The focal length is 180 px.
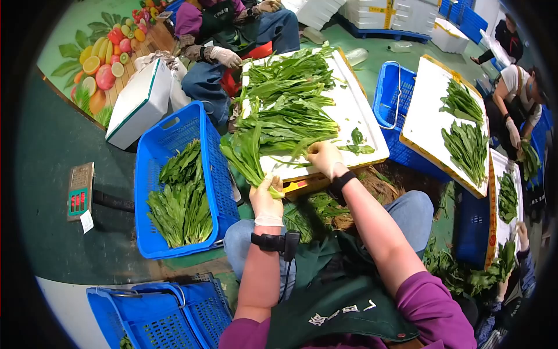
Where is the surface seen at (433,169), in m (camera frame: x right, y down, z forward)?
(0.761, -0.009, 0.701)

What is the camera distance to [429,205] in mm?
354

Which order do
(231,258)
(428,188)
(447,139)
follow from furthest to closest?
(428,188) → (447,139) → (231,258)

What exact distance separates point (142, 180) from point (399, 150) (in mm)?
1188

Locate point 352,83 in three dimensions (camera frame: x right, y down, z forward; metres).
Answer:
(0.257, -0.343, 0.601)

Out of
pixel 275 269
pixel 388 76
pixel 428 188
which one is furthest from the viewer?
pixel 388 76

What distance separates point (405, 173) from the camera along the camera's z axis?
0.780 m

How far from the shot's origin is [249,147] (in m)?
0.476

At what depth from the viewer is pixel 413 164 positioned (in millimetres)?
735

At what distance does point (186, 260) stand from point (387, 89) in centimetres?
150.0

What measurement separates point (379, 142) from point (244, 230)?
0.468 meters

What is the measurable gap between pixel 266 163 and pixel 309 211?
386mm

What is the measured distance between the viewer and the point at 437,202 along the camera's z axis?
71.2 cm

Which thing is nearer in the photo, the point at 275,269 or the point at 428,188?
the point at 275,269

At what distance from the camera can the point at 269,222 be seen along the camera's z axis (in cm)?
36.3

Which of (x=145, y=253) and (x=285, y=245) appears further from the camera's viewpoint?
(x=145, y=253)

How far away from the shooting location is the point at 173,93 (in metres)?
0.955

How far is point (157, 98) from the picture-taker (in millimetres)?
716

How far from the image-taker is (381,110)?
2.985 ft

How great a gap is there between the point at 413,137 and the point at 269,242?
1.772 feet

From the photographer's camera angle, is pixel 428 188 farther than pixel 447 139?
Yes

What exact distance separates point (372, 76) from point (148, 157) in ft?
5.201

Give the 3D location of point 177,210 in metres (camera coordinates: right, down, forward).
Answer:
(-0.431, 0.152, 0.595)
